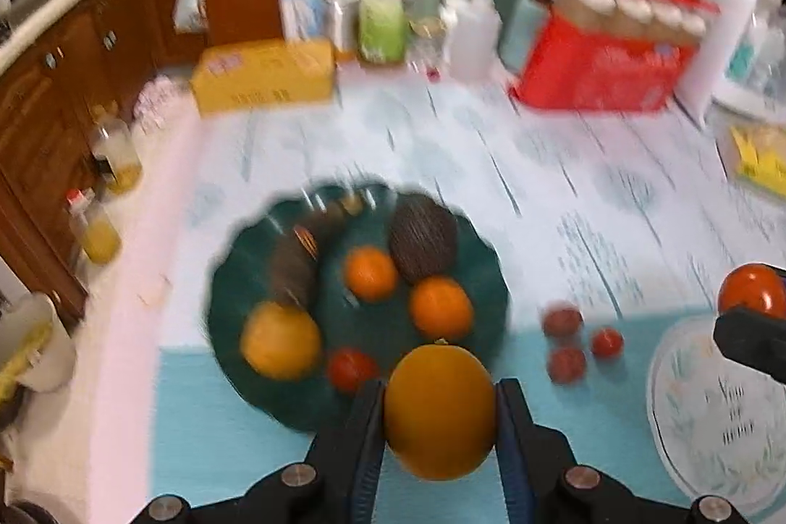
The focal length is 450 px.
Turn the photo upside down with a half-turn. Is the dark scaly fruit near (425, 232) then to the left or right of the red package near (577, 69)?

right

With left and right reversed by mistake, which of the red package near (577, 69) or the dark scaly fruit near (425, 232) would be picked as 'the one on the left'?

the red package

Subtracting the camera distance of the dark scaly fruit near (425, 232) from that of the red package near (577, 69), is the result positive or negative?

positive

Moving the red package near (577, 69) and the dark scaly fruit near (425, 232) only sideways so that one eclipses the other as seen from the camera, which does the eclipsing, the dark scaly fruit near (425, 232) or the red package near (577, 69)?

the dark scaly fruit

